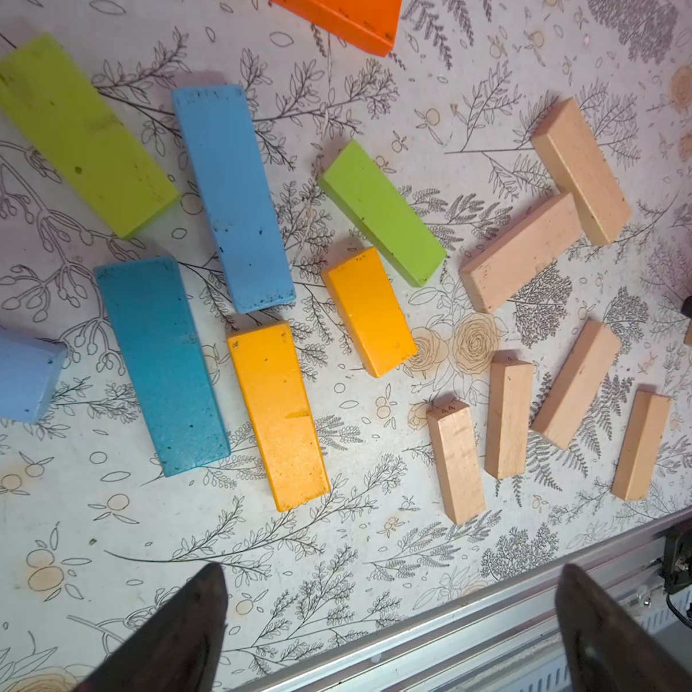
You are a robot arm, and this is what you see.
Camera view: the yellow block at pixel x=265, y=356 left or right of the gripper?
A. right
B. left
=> B
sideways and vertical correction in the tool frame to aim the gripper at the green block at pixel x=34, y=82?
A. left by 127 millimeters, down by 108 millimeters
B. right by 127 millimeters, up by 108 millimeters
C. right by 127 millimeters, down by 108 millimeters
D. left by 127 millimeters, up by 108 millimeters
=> D
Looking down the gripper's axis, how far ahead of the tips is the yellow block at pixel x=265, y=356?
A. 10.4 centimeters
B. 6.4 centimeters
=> A
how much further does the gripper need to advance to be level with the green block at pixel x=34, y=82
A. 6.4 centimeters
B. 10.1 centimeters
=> B
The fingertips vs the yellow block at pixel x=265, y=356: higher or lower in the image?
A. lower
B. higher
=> A
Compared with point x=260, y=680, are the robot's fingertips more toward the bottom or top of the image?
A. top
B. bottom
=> A
